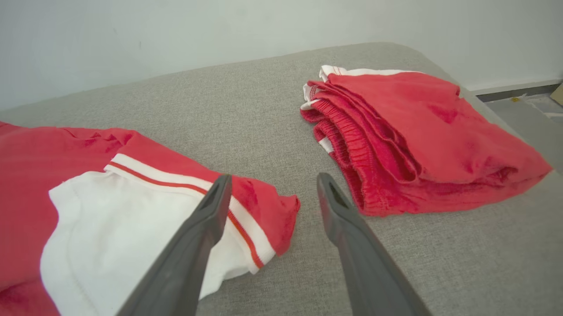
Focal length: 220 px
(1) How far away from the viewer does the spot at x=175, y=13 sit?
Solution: That's 16 in.
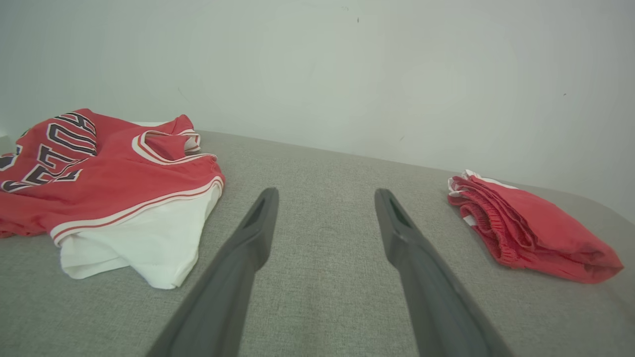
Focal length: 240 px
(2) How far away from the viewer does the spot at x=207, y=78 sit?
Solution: That's 22 in.
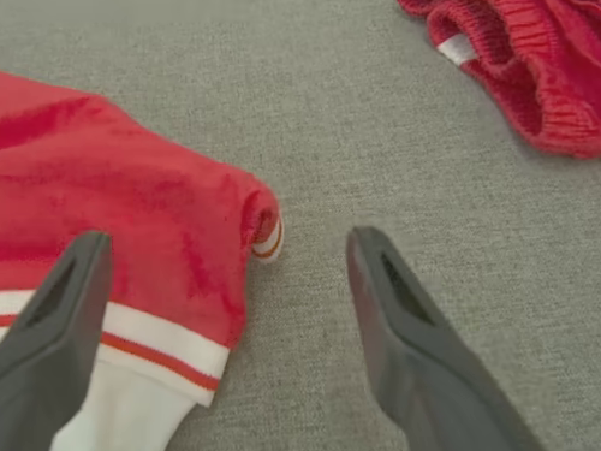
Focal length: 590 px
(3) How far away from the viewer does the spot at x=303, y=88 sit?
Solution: That's 10 in.
